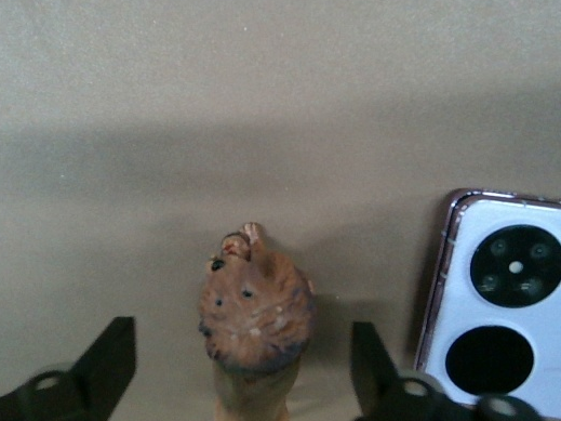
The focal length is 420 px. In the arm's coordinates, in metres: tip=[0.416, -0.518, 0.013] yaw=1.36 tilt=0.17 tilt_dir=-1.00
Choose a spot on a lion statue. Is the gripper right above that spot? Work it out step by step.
Lion statue: pixel (251, 315)
Going straight down, the gripper lands at: (244, 350)
Gap right in the image ~ 0.012 m
Gap up in the image ~ 0.043 m
Image right, in the arm's axes = (cos(yaw), sin(yaw)) = (cos(1.36), sin(1.36)) = (0.209, 0.978)
Image up, in the arm's axes = (-sin(yaw), cos(yaw)) = (-0.978, 0.209)
Move = gap right * image right + gap up * image up = 0.012 * (0.209, 0.978) + 0.043 * (-0.978, 0.209) = (-0.040, 0.021) m
Goal = tip + move = (0.416, -0.518) + (-0.040, 0.021) = (0.376, -0.497) m
Distance to move = sqrt((-0.040)**2 + 0.021**2) = 0.045 m
Lined up (within 0.02 m)? 0.045 >= 0.02, so no
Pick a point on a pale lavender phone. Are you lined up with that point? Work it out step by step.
Pale lavender phone: pixel (516, 306)
Going straight down, the gripper lands at: (244, 350)
Gap right in the image ~ 0.098 m
Gap up in the image ~ 0.024 m
Image right, in the arm's axes = (cos(yaw), sin(yaw)) = (cos(1.36), sin(1.36)) = (0.209, 0.978)
Image up, in the arm's axes = (-sin(yaw), cos(yaw)) = (-0.978, 0.209)
Move = gap right * image right + gap up * image up = 0.098 * (0.209, 0.978) + 0.024 * (-0.978, 0.209) = (-0.003, 0.101) m
Goal = tip + move = (0.416, -0.518) + (-0.003, 0.101) = (0.413, -0.417) m
Distance to move = sqrt((-0.003)**2 + 0.101**2) = 0.101 m
Lined up (within 0.02 m)? 0.101 >= 0.02, so no
